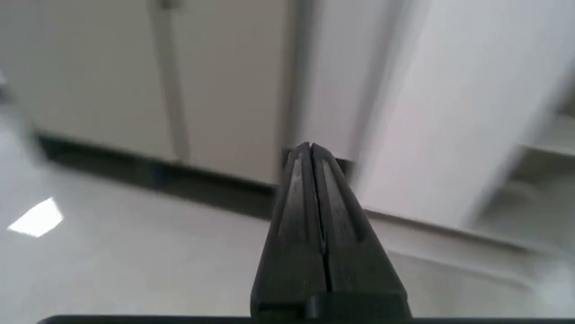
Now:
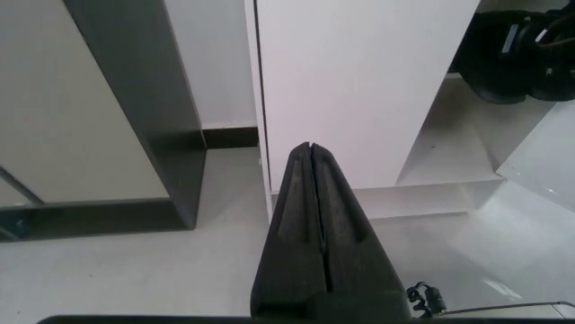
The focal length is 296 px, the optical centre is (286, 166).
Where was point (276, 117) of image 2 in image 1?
[389, 140]
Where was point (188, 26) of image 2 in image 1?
[327, 69]
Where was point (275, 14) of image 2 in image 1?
[418, 67]
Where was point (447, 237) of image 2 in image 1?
[508, 302]
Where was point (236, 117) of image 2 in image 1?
[335, 147]
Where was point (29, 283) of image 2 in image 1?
[151, 220]
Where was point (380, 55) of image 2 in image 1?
[485, 111]
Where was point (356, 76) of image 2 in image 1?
[462, 123]
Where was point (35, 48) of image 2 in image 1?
[259, 55]
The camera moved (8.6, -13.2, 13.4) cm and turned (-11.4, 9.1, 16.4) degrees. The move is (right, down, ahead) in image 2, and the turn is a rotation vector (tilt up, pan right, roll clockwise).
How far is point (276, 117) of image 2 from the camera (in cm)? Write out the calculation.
Match in image 1: (389, 140)
Lens distortion: small
Without the rotation = (389, 140) rotated by (11.4, -9.1, -16.4) degrees = (323, 60)
Disparity in y = 60 − 117 = -57 px
Pixels from centre = 60 − 166 = -106 px
Depth = (focal length × move down − pixels from centre × move ahead) ÷ disparity = (296 × (-13.2) − (-106) × 13.4) ÷ (-57) = (-3907.2 − (-1420.4)) ÷ (-57) = -2486.8 ÷ (-57) = 43.6 cm
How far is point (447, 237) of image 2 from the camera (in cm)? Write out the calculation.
Match in image 1: (508, 302)
Lens distortion: small
Without the rotation = (508, 302) rotated by (11.4, -9.1, -16.4) degrees = (451, 176)
Disparity in y = 176 − 237 = -61 px
Pixels from centre = 176 − 166 = 10 px
Depth = (focal length × move down − pixels from centre × move ahead) ÷ disparity = (296 × (-13.2) − 10 × 13.4) ÷ (-61) = (-3907.2 − 134) ÷ (-61) = -4041.2 ÷ (-61) = 66.2 cm
